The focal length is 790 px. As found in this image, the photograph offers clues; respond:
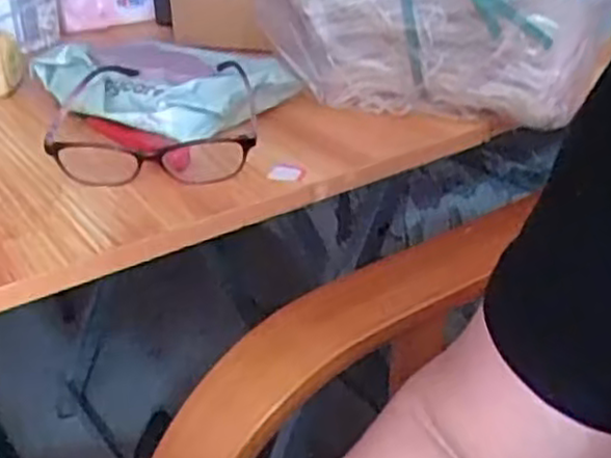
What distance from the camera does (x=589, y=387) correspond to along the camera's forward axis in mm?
316

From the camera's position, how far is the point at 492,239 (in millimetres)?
650

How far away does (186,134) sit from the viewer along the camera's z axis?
575 mm

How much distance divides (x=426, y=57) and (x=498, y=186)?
26.22 inches

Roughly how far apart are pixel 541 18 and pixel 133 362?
102.4 centimetres

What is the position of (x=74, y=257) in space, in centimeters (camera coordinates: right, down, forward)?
(-13.4, 1.6, 45.1)

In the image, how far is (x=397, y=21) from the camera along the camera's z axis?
593 millimetres

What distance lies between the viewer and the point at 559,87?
0.582m

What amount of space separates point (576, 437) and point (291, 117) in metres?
0.362

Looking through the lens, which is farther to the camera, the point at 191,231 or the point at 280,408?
the point at 280,408

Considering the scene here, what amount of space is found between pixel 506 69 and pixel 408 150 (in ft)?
0.298

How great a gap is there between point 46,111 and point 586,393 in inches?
18.10

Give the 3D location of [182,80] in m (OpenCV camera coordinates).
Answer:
(-0.095, -0.114, 0.596)

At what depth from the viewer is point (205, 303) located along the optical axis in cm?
140.7

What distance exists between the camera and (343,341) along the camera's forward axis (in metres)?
0.558

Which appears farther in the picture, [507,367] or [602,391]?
[507,367]

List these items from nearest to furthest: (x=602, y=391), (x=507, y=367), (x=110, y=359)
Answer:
(x=602, y=391) < (x=507, y=367) < (x=110, y=359)

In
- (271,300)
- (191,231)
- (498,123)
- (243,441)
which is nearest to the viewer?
(191,231)

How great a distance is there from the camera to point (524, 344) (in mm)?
339

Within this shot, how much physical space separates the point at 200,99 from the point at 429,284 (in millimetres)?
221

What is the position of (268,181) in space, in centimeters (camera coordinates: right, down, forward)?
(-2.5, -3.3, 53.5)

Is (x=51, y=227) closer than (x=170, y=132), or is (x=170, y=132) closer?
(x=51, y=227)

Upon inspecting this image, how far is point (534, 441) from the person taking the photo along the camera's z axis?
13.95 inches
